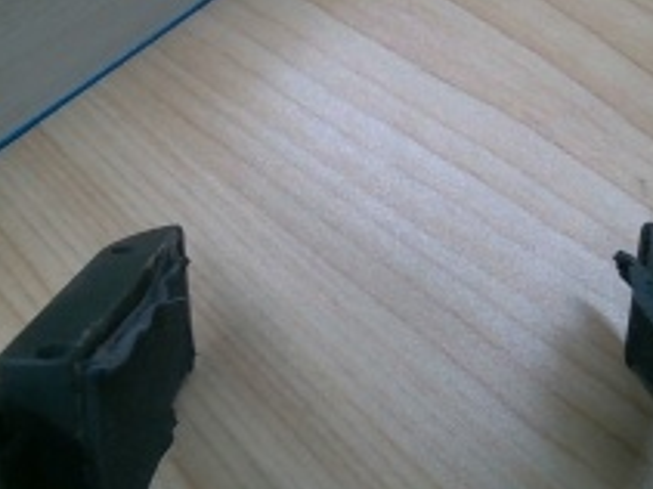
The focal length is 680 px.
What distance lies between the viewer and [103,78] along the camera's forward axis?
0.131 m

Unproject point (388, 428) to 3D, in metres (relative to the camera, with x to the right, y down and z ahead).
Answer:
(0.009, 0.027, 0.101)

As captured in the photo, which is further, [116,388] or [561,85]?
[561,85]

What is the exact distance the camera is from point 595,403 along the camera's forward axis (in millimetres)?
101

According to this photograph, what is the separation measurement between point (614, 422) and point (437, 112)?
6.2 centimetres

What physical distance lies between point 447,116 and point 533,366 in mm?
49

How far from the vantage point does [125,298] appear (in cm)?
7.3

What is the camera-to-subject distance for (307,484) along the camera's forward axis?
9.8 cm

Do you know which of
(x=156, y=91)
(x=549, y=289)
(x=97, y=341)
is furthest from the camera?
(x=156, y=91)

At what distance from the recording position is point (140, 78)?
0.429ft

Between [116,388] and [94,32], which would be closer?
[116,388]

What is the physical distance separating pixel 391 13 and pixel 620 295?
0.235ft

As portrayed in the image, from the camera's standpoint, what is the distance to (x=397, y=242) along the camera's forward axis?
114 millimetres

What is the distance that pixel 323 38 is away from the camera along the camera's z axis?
0.440 ft

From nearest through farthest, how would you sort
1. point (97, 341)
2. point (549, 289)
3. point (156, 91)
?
1. point (97, 341)
2. point (549, 289)
3. point (156, 91)

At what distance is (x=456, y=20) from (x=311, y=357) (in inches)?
2.99

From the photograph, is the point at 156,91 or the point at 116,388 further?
the point at 156,91

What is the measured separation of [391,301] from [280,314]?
1.8cm

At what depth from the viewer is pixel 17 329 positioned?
0.358 ft

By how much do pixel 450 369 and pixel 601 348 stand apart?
2.4cm

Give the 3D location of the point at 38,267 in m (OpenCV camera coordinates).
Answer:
(-0.048, 0.004, 0.114)

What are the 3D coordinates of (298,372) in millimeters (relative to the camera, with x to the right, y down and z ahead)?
(-4, 20, 105)

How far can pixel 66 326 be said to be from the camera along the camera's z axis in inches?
2.64
